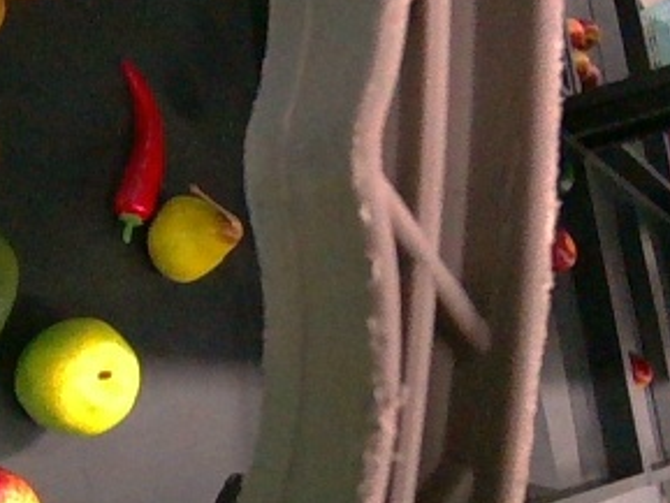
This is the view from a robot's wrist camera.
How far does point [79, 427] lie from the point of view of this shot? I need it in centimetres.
Roughly 56.9 cm.
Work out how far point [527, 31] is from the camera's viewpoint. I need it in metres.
I'd say 0.068 m.
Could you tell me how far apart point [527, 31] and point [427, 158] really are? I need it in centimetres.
~1.1 cm
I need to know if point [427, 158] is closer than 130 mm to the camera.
Yes.
